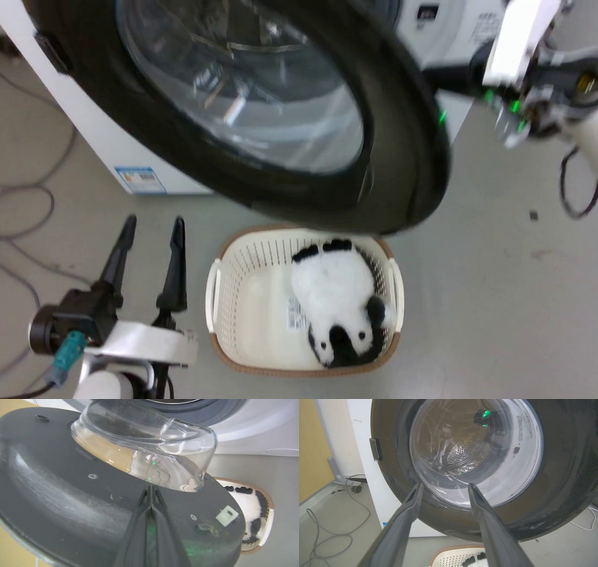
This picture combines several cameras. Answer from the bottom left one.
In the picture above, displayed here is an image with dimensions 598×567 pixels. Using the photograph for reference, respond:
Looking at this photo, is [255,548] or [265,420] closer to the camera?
[265,420]

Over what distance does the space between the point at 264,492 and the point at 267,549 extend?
10.41 inches

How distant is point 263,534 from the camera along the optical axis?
0.32 m

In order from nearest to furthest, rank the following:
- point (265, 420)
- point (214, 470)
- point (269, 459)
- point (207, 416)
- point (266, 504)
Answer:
1. point (265, 420)
2. point (207, 416)
3. point (266, 504)
4. point (269, 459)
5. point (214, 470)

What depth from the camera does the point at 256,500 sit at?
37.1 cm

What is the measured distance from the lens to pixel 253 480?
457 mm

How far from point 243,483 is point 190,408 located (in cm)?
30.0

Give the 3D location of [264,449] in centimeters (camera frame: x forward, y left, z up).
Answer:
(36.5, -38.3, 10.7)

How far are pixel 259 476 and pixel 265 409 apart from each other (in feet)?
1.14

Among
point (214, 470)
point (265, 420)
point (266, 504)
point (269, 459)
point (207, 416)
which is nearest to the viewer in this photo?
point (265, 420)

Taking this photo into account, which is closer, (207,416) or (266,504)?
(207,416)

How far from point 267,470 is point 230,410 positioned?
14.28 inches

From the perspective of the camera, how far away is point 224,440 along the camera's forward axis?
13.81 inches

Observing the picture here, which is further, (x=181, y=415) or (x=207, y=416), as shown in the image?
(x=181, y=415)

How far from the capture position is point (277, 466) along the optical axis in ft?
1.34

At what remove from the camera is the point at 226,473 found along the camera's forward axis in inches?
21.37

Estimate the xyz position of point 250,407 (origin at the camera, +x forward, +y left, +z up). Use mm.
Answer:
(209, -194, 141)

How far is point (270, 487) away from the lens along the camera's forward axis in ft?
1.36

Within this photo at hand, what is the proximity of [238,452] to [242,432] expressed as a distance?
21.0 centimetres

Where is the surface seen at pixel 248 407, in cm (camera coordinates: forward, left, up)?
(21.1, -19.1, 14.2)

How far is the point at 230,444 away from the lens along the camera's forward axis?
38.7cm

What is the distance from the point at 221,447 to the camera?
1.395ft

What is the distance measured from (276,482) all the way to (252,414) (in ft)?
1.15
